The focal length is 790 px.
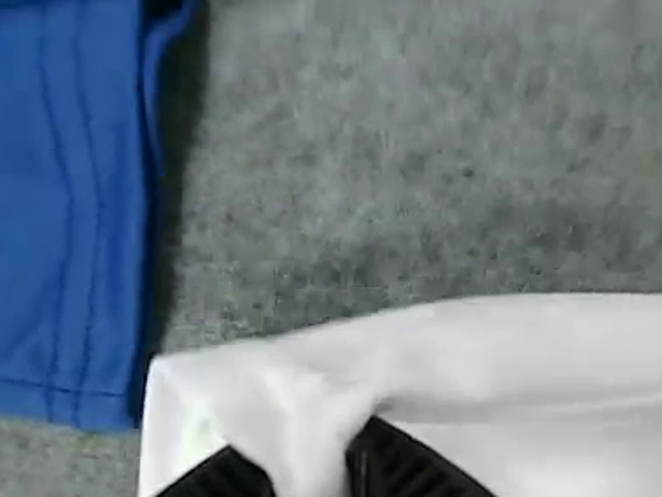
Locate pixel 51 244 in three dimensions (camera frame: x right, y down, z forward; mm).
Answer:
(-59, -1, 171)

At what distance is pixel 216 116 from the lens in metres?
0.17

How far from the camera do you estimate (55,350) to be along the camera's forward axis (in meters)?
0.17

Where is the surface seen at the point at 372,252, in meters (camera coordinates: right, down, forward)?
(0.009, 0.001, 0.174)

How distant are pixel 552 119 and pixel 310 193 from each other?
5.4 centimetres

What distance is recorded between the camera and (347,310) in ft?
0.58

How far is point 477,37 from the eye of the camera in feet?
0.55

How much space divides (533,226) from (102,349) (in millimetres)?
96

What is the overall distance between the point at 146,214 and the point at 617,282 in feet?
0.34

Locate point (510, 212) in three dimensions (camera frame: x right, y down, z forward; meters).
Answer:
(0.039, -0.008, 0.173)

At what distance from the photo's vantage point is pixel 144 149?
0.16 metres

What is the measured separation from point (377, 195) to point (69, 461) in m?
0.09

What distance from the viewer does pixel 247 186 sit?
0.17 meters

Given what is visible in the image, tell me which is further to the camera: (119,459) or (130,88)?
(119,459)

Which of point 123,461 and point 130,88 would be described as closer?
point 130,88

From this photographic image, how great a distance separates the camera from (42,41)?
0.516 feet

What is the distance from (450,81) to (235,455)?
9.4 cm

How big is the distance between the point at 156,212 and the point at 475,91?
2.84 inches

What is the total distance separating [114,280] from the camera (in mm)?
169

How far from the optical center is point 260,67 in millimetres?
170
